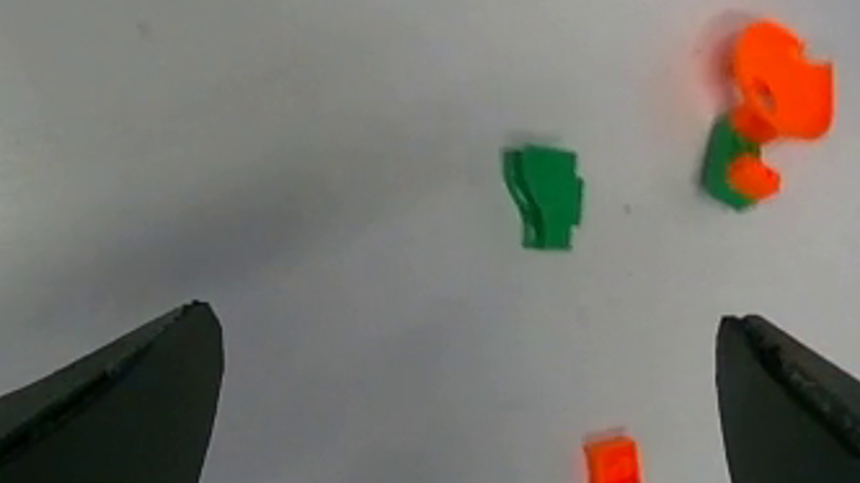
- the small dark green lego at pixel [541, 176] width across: 2 cm
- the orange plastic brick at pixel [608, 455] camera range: 33 cm
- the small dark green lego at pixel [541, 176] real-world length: 3 cm
